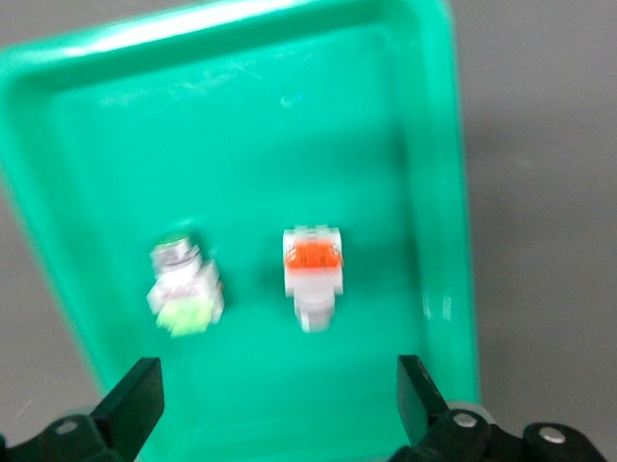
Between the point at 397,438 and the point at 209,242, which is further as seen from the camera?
the point at 397,438

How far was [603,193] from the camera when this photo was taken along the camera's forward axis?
0.890 feet

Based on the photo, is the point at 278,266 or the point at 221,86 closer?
the point at 221,86

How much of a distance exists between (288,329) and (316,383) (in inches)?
2.22

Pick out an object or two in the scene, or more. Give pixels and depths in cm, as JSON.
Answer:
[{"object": "green tray", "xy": [284, 113], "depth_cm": 25.1}]

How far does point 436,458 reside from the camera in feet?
0.28

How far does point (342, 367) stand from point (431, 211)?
147 millimetres

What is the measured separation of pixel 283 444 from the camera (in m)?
0.33

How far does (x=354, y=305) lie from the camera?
0.984 feet

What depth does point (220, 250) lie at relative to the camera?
284mm

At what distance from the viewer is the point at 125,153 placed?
25.9cm

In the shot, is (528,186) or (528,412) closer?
(528,186)

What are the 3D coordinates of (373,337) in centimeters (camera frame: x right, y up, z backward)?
(4.9, -8.2, -31.0)

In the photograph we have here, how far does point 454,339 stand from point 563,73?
0.599 ft

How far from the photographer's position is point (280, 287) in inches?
11.56

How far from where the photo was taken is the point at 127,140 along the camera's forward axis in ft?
0.84

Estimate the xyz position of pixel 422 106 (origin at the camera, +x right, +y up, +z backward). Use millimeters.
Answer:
(65, 71, -230)

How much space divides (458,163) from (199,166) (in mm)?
160
